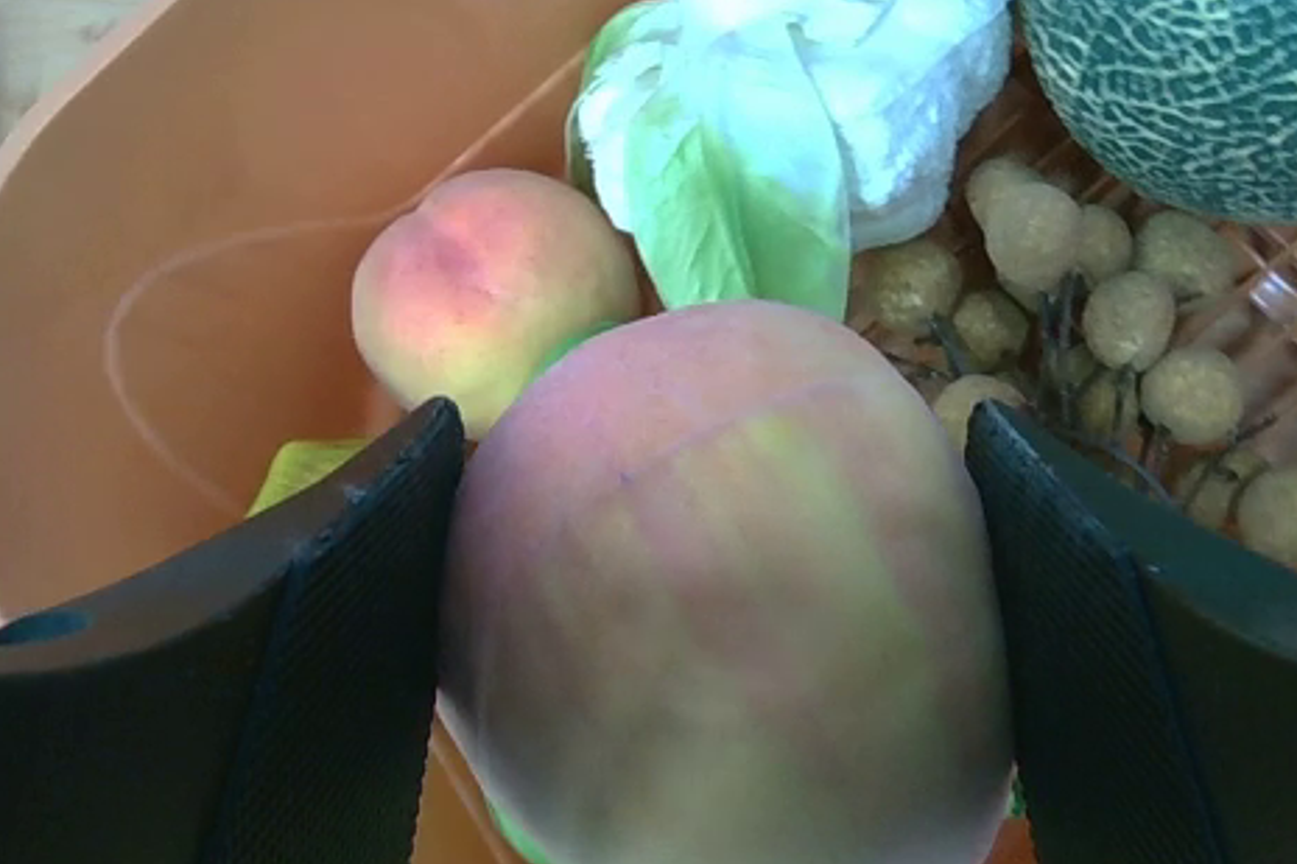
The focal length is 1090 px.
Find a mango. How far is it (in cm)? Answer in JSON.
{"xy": [725, 669], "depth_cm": 10.5}
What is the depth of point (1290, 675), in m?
0.065
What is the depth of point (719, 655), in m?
0.106
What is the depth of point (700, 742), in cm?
10.4
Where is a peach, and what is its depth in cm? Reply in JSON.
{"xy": [507, 267], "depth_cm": 28.8}
